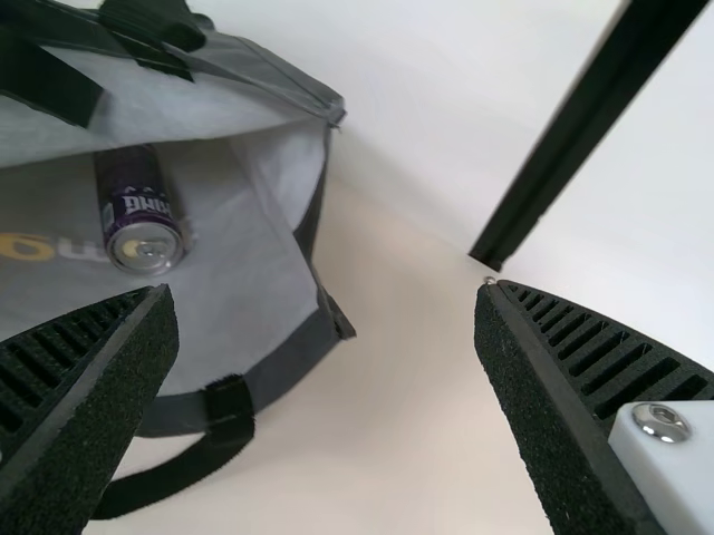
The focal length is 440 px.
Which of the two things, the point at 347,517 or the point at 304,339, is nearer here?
the point at 304,339

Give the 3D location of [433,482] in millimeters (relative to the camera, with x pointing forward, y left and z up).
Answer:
(344, -60, -170)

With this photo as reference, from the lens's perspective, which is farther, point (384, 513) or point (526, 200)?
point (526, 200)

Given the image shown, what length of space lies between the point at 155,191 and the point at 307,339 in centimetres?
20.2

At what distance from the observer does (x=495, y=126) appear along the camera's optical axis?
0.38 m

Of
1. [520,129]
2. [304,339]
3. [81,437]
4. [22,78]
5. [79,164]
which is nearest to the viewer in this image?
[81,437]

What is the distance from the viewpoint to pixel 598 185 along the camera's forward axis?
36.6 centimetres

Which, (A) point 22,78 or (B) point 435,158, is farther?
(B) point 435,158

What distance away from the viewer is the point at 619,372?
0.250 feet

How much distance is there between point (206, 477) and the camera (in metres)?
0.32

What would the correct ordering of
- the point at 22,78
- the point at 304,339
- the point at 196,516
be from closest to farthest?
the point at 22,78 → the point at 304,339 → the point at 196,516

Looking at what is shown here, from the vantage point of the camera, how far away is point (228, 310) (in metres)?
0.32

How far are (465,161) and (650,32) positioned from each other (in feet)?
0.56

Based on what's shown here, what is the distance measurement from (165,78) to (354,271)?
0.27 metres

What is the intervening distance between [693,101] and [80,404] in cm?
37.8

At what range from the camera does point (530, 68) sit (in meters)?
0.34

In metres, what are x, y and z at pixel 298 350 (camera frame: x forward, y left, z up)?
(0.261, 0.035, -0.050)

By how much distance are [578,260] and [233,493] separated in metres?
0.36

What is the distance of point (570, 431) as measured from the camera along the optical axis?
66mm

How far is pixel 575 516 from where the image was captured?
2.55 inches

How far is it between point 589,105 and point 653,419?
33.3 centimetres

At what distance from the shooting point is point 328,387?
372 millimetres

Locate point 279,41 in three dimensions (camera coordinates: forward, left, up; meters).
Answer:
(0.442, 0.079, 0.228)
